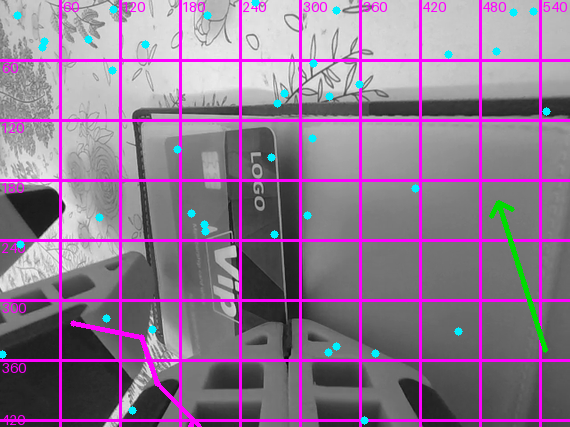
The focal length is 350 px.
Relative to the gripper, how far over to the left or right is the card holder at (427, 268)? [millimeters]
29 to the right
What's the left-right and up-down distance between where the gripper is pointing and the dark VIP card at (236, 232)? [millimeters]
15 to the left, 22 up
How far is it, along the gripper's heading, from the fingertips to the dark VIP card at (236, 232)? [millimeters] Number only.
21
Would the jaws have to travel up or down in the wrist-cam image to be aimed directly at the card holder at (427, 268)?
up
